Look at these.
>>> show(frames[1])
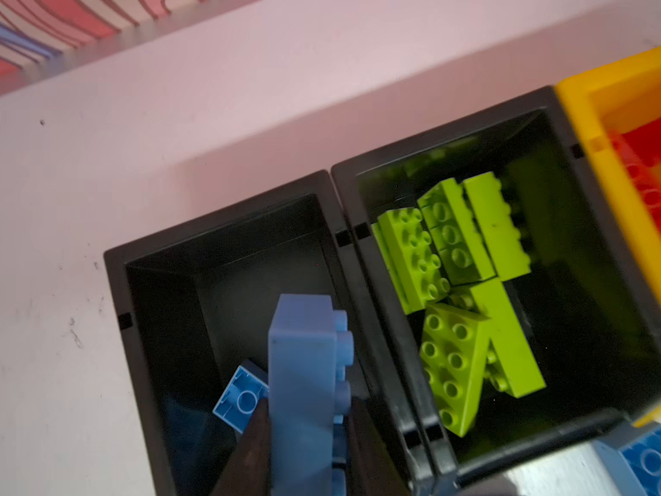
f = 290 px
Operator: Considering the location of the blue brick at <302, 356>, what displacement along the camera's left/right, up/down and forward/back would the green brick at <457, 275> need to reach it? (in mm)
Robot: Left 104 mm / down 13 mm / back 114 mm
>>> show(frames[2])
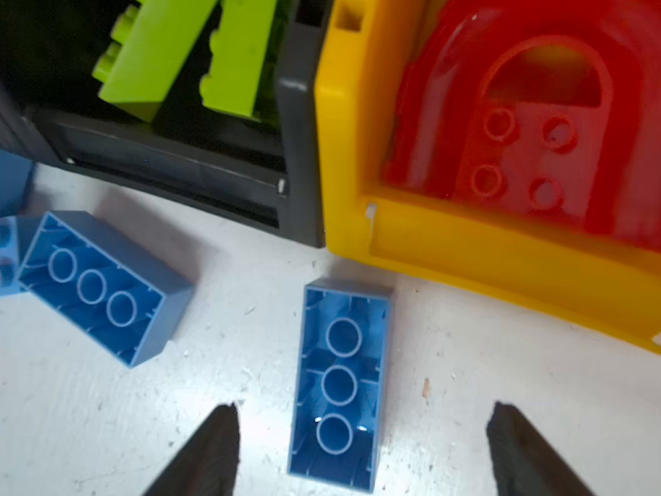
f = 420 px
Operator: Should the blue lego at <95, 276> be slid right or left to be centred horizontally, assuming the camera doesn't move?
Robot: Right
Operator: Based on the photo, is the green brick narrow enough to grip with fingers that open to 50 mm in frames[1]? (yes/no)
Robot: Yes
